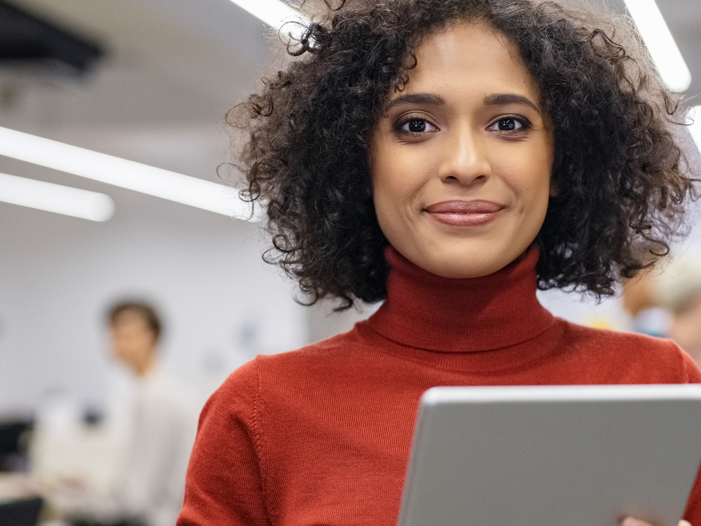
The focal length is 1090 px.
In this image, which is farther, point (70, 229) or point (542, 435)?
point (70, 229)

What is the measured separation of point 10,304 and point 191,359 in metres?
1.90

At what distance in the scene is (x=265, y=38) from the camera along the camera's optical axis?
143 cm

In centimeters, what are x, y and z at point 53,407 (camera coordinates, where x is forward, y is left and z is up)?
(810, 215, -105)

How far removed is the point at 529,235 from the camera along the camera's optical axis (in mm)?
1048

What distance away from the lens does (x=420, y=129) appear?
1035mm

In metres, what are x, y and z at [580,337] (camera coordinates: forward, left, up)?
(1.10, -0.24, -0.08)

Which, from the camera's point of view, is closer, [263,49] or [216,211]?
[263,49]

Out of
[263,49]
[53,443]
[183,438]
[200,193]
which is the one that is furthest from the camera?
[200,193]

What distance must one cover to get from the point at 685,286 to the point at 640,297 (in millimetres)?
375

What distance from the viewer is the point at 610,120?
1179 mm

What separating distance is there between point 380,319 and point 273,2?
2.35 m

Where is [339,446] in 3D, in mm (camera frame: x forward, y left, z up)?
(1003, 10, -169)

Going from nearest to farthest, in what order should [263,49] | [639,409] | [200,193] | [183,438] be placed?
[639,409] < [183,438] < [263,49] < [200,193]

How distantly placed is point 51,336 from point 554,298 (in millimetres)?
9709

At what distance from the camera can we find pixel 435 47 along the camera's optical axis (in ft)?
3.47

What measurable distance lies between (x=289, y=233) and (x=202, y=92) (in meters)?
6.89

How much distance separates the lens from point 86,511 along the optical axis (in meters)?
4.38

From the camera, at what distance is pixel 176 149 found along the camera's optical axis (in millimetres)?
9754

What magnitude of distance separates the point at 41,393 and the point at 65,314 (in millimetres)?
764

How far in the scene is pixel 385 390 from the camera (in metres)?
1.03

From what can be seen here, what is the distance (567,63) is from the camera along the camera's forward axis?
1.12m

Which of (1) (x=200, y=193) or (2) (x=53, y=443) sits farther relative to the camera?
(1) (x=200, y=193)
